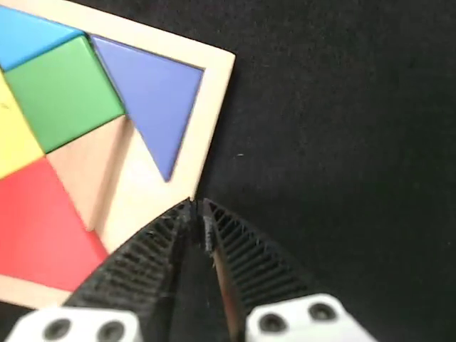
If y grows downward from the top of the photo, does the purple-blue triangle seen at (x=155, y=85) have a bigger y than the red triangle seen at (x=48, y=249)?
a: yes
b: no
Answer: b
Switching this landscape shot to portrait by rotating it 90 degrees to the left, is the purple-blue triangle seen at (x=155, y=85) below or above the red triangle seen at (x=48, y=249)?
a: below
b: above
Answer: b
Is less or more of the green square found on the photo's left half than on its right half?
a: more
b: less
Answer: a
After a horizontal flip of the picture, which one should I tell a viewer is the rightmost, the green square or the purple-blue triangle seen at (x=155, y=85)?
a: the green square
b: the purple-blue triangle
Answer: a
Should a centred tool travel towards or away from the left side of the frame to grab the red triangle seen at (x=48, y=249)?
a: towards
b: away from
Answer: a
